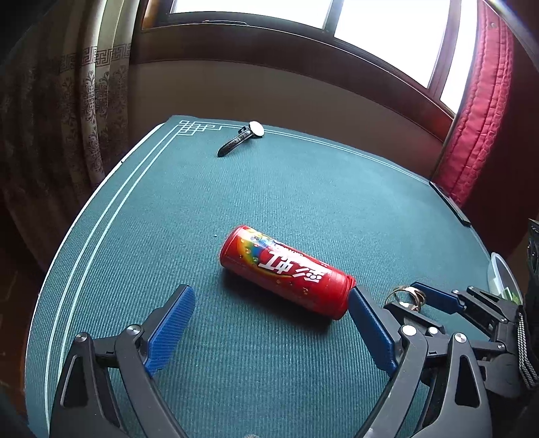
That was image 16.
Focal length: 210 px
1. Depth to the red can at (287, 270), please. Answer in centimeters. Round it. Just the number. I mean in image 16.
12
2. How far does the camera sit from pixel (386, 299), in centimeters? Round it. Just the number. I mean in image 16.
15
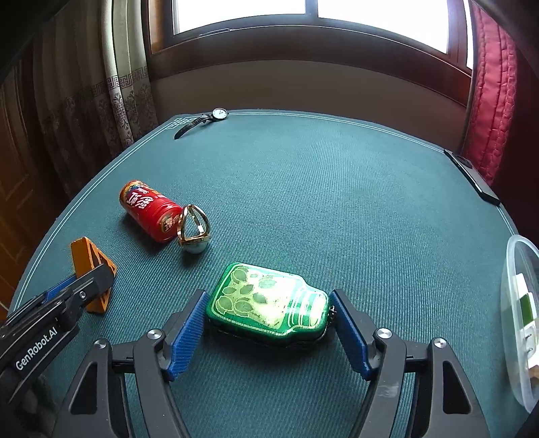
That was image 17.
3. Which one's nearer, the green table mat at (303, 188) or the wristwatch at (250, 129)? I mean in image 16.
green table mat
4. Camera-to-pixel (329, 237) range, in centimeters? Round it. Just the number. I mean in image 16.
19
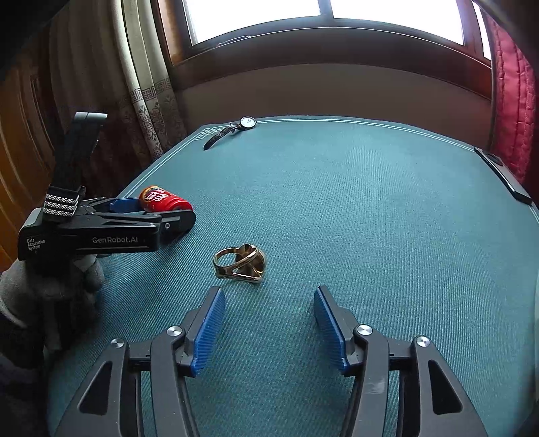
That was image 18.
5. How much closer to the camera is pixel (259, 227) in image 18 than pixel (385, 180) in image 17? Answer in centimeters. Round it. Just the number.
3
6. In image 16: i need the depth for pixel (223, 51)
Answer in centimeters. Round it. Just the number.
38
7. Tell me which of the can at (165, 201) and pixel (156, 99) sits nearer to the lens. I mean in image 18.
can at (165, 201)
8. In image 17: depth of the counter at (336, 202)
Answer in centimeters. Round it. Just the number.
18
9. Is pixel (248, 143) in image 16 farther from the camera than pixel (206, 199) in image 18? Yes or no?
Yes.
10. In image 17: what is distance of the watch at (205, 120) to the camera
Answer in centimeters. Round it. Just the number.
34
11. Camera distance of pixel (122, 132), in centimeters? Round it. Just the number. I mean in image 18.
57
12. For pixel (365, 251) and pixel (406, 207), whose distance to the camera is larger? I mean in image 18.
pixel (406, 207)
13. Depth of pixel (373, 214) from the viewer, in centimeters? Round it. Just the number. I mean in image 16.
24
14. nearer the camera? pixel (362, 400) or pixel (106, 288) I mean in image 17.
pixel (362, 400)
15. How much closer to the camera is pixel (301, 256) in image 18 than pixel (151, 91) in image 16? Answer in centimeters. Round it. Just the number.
27
